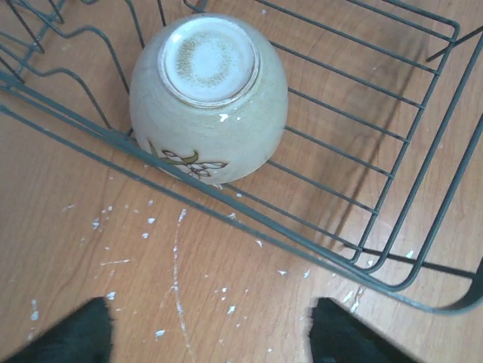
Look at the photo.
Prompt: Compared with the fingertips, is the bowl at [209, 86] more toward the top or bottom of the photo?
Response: top

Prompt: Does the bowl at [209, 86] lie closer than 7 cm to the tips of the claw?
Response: no

